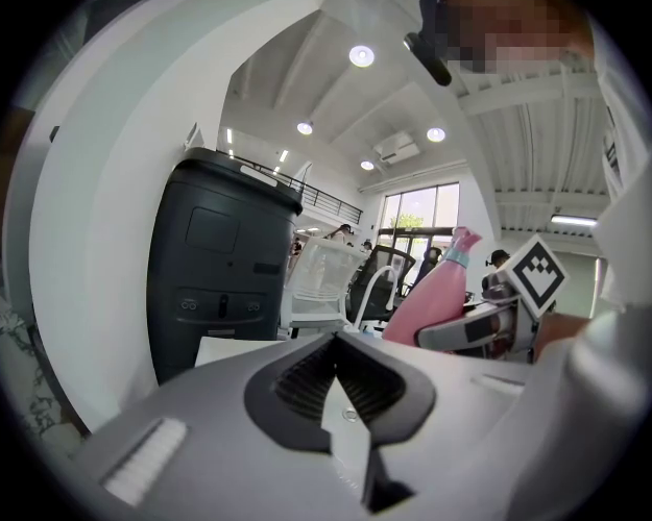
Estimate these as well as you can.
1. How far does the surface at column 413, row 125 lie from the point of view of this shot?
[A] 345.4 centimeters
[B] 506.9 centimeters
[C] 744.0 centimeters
A
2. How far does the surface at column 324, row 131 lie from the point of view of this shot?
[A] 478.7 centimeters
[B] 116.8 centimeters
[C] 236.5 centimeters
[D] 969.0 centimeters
A
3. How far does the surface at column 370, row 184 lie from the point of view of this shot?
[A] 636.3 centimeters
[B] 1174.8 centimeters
A
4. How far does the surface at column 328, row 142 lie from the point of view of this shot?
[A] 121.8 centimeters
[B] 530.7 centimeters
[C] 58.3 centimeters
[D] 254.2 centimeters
B
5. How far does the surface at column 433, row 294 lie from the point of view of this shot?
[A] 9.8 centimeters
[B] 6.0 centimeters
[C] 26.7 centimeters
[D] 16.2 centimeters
D
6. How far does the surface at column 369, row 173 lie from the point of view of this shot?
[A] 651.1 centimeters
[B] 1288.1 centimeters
A
